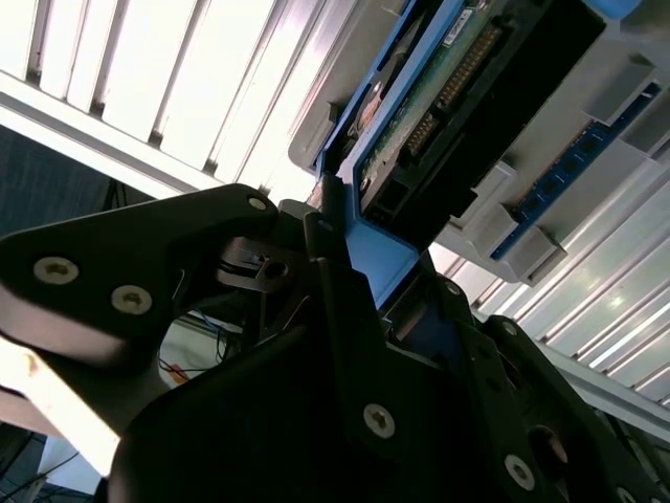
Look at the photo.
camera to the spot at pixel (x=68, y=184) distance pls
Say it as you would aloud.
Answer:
One hundred seventeen centimetres
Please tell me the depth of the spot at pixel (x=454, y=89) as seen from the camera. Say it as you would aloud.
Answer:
Eleven centimetres
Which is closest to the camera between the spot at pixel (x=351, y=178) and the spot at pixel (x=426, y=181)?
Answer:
The spot at pixel (x=426, y=181)
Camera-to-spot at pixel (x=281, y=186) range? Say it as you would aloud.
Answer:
Twenty-nine centimetres
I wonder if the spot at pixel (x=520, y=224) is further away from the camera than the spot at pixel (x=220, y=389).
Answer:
Yes
